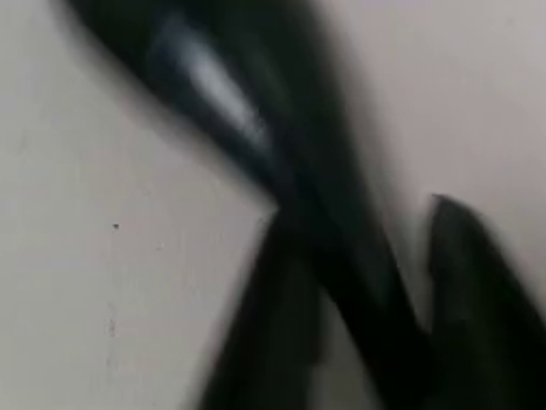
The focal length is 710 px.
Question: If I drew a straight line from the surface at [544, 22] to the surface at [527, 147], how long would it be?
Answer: I'd say 2.4 centimeters.

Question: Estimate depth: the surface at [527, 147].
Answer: I'd estimate 13.1 centimeters.

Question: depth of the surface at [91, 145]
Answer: Looks like 13.3 centimeters.

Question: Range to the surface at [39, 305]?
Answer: I'd say 13.1 centimeters.

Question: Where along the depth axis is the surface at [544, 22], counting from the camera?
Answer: It's roughly 13.2 centimeters from the lens.

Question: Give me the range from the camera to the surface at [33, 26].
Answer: The surface at [33, 26] sits about 13.6 centimeters away.

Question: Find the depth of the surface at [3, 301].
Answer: The camera is 13.1 centimeters from the surface at [3, 301].

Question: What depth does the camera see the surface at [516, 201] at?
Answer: Roughly 13.0 centimeters from the viewpoint.

